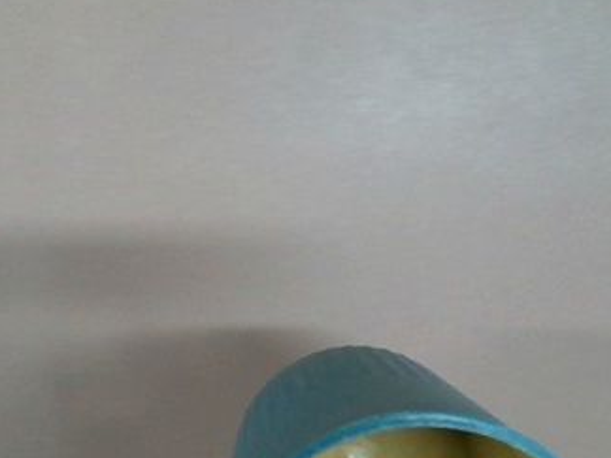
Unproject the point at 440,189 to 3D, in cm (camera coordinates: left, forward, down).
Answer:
(-5.7, 31.8, -1.6)

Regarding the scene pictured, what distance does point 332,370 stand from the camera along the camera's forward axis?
0.632 feet

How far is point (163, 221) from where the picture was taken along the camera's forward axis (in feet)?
1.033

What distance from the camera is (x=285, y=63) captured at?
31.1 cm

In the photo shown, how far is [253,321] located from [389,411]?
0.618ft

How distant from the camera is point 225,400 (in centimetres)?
32.3

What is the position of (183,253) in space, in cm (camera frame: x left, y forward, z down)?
(5.3, 31.6, 1.1)

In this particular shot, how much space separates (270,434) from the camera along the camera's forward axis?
0.515 feet

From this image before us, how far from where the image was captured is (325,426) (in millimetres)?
138

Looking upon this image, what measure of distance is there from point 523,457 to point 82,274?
0.687ft

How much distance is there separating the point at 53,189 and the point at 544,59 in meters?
0.213

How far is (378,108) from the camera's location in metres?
0.314

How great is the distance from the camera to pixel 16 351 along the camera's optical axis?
12.48 inches

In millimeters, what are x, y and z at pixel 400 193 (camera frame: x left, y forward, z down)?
(-40, 318, -15)

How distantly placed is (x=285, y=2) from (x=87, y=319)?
15.9cm

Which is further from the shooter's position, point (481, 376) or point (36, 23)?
point (481, 376)

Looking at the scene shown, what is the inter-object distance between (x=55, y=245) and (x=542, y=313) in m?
0.215

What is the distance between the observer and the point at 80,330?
1.042ft

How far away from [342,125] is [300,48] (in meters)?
0.036
